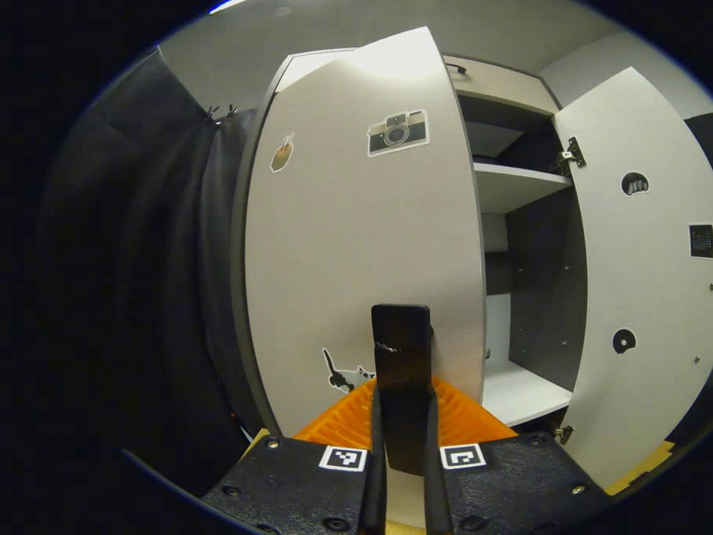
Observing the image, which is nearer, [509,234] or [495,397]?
[495,397]

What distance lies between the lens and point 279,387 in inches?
8.99

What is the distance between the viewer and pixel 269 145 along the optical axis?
247mm

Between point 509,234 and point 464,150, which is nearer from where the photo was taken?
point 464,150

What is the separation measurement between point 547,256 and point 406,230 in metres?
0.385

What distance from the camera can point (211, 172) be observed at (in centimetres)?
71.3

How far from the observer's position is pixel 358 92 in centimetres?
18.3

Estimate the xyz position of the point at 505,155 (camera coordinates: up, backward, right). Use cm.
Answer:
(30.1, -45.2, 33.2)

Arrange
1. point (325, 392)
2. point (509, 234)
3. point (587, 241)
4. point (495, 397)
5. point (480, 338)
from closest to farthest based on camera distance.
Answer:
point (480, 338), point (325, 392), point (587, 241), point (495, 397), point (509, 234)

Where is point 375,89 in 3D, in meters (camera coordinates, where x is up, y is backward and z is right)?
(0.183, -0.174, 0.007)

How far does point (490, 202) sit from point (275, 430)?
1.837ft

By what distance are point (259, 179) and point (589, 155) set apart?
44.1 centimetres

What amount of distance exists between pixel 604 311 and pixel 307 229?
15.49 inches

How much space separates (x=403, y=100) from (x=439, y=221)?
0.124 metres

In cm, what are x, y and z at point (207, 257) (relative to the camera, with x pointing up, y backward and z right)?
(3.5, -69.6, -47.4)

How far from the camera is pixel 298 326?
0.207m

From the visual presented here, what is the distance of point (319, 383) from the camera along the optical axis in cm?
19.8

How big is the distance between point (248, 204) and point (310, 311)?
0.510ft

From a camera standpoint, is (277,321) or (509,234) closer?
(277,321)

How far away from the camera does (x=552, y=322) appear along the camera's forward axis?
0.354 m

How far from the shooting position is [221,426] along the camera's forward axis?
0.608 metres

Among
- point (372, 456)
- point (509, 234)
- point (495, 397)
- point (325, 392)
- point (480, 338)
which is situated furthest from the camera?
point (509, 234)

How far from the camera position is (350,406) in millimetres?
104
